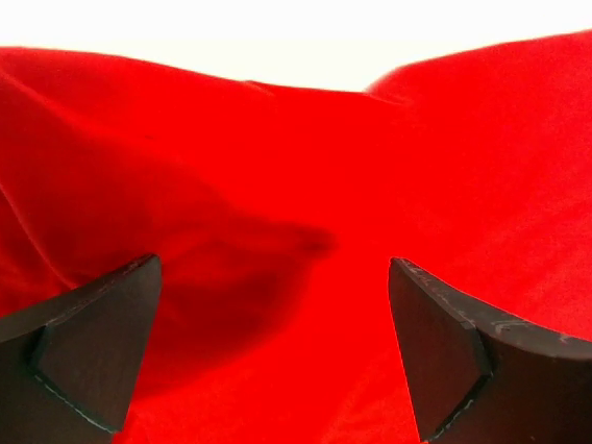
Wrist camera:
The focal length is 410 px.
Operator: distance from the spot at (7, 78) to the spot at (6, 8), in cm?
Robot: 1.8 centimetres
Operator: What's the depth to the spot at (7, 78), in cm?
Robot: 11.4 centimetres
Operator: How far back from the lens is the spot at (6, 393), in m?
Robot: 0.069 metres
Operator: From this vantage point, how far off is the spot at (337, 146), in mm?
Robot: 174 millimetres
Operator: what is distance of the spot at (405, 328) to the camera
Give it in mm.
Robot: 129 millimetres
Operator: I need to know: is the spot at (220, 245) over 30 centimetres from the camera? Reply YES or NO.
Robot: NO
